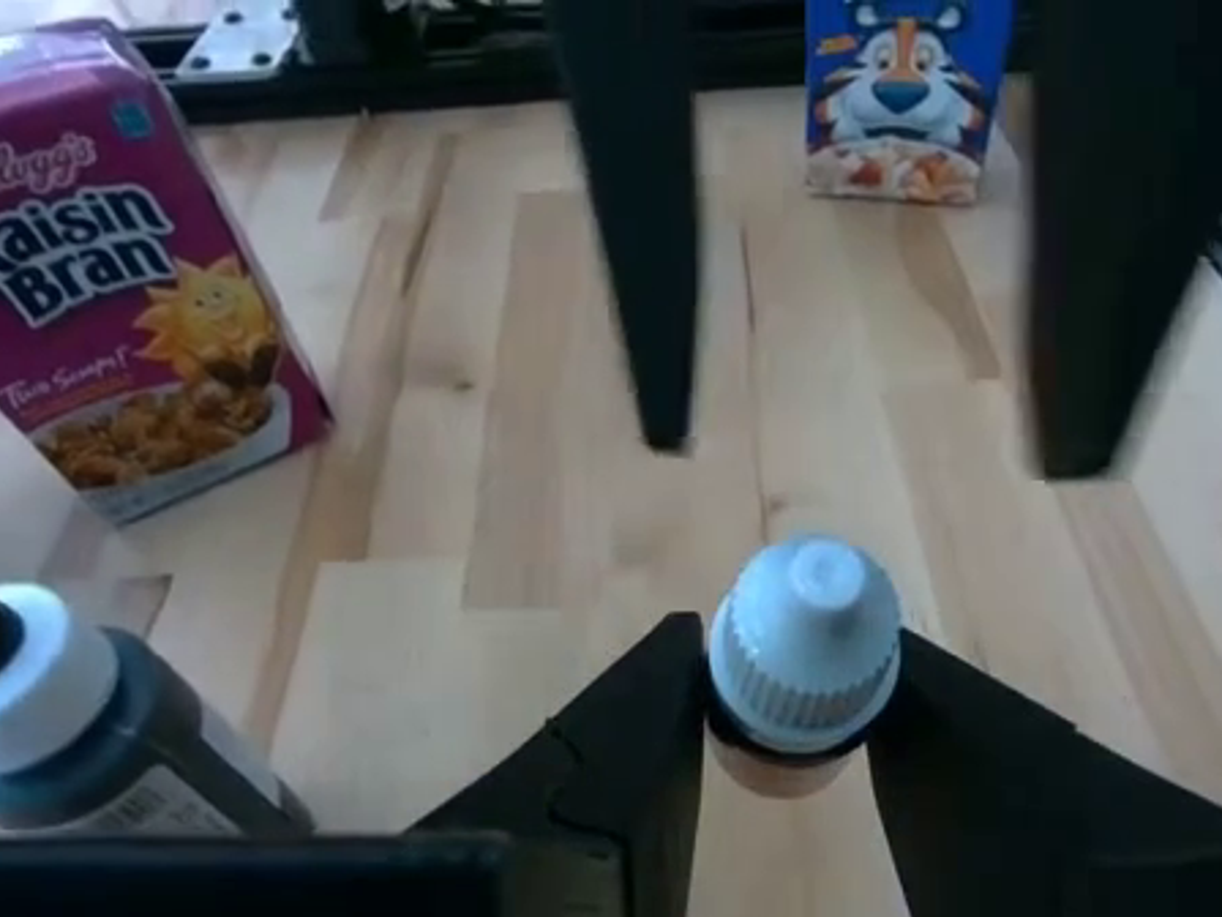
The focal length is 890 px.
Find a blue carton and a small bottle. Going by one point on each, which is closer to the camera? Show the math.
Blue carton: pixel (906, 99), depth ≈ 33.6 cm
Small bottle: pixel (808, 629), depth ≈ 7.8 cm
Compare the depths: 7.8 < 33.6
Closer to the camera: small bottle
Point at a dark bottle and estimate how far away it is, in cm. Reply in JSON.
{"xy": [25, 724], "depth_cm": 13.3}
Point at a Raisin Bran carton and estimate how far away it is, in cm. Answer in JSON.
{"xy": [96, 274], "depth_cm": 22.4}
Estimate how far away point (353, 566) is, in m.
0.260
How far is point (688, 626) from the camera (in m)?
0.106
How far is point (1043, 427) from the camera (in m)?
0.081
